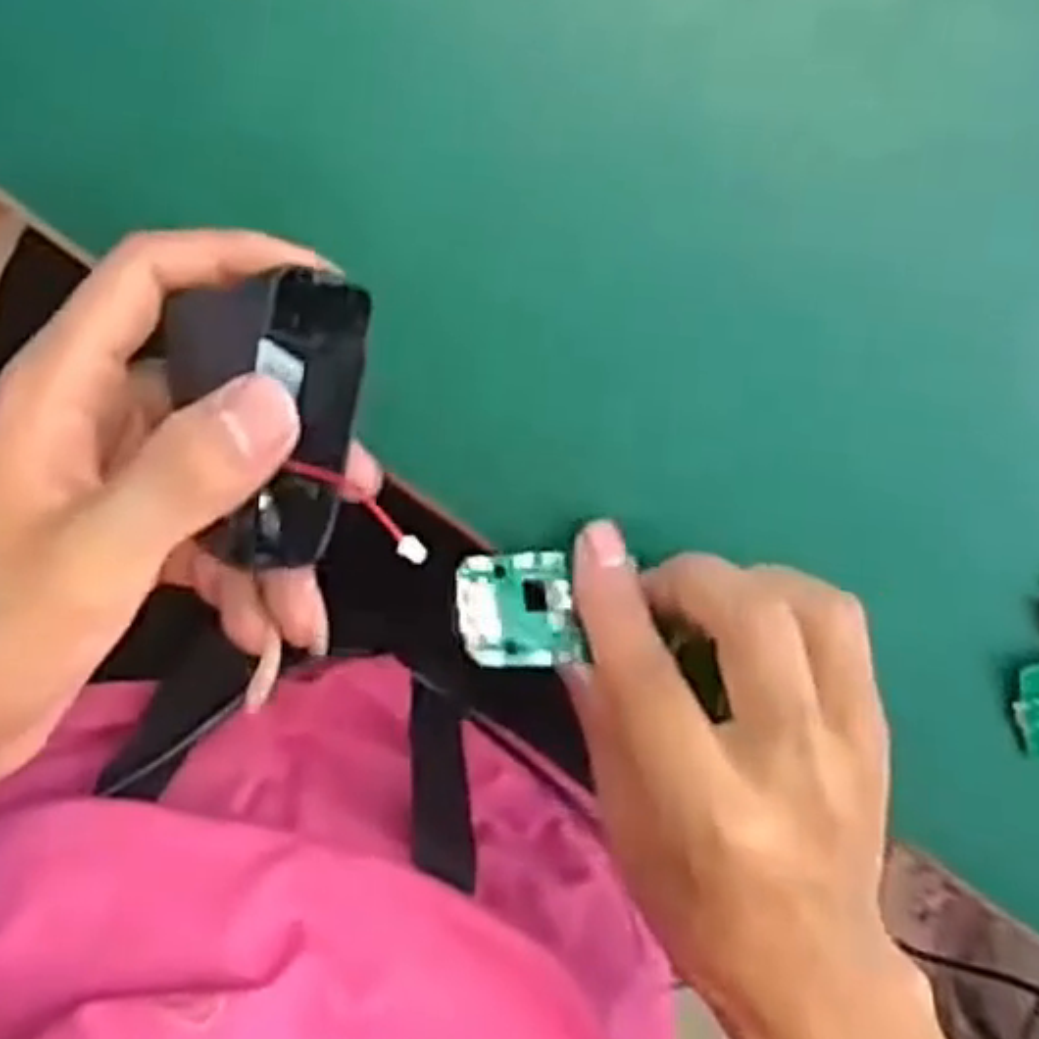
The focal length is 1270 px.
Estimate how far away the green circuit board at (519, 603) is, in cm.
34.3
